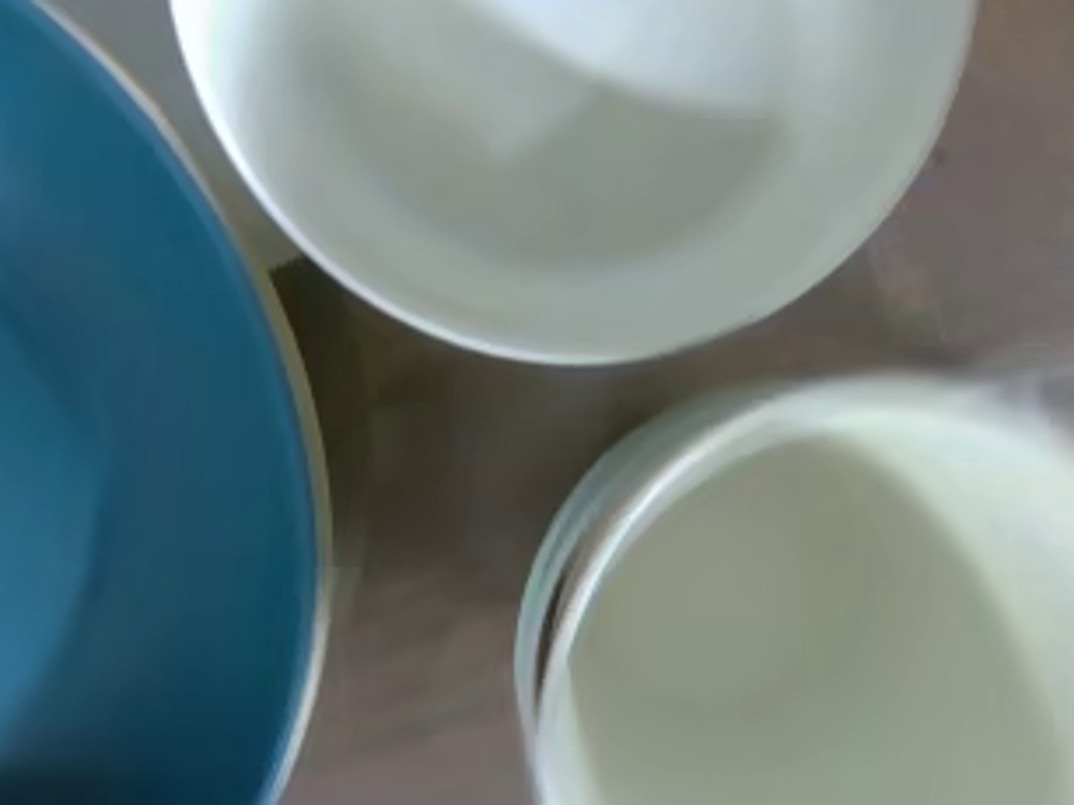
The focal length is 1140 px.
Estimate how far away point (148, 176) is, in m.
0.169
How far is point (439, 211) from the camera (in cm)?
20.5
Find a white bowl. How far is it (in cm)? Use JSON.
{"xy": [575, 103], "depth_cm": 21.2}
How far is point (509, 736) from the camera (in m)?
0.253
